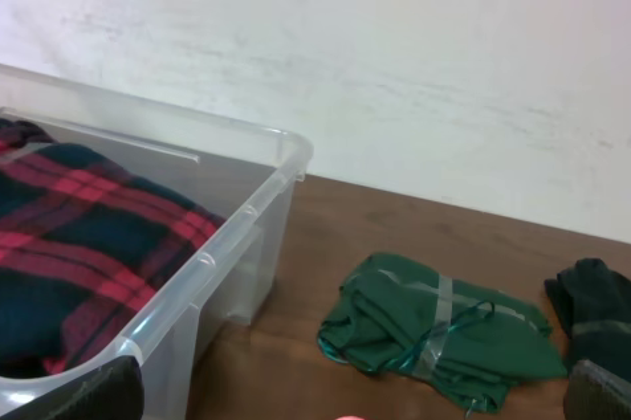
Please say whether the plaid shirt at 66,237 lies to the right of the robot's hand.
no
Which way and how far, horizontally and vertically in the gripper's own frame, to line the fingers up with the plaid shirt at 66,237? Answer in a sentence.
The gripper should go 16.0 cm left and 2.8 cm down.
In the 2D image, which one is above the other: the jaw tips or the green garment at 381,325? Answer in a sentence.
In the 2D image, the green garment at 381,325 is above the jaw tips.
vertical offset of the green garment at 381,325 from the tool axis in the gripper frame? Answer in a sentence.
Move 11.9 cm down.
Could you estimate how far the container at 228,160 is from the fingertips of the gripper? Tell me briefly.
29.7 cm in a straight line.
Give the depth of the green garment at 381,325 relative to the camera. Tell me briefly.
Roughly 31.5 cm from the viewpoint.
